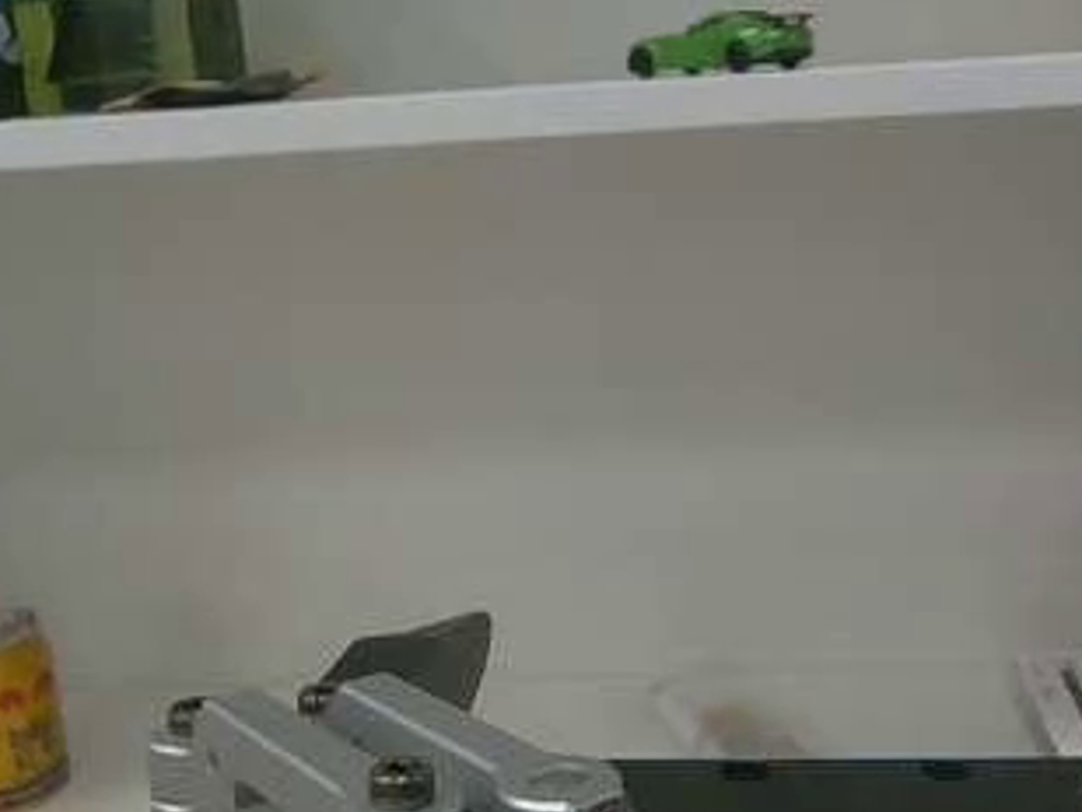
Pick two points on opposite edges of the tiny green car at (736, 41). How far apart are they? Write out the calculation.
Real size ~ 7.7 cm
Edges: (634, 49), (815, 36)
Apparent size = sqrt((815 - 634)**2 + (49 - 36)**2) = 181 px
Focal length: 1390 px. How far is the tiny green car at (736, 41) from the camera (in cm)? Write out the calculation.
Depth = focal length * real size / apparent size = 1390 * 7.7 / 181 = 59.1 cm
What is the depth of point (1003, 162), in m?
0.737
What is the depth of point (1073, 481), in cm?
76.9
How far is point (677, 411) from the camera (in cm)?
77.5
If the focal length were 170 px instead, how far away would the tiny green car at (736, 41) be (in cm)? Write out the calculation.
Depth = focal length * real size / apparent size = 170 * 7.7 / 181 = 7.2 cm
